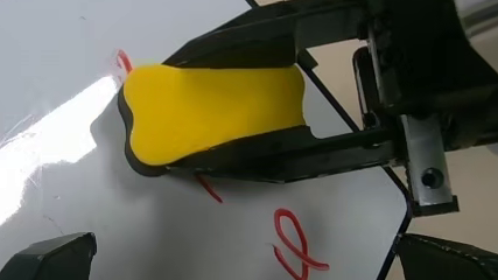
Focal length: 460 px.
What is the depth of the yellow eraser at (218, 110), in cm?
16.4
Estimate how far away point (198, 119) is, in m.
0.155
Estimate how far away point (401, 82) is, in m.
0.133
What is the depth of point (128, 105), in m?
0.148
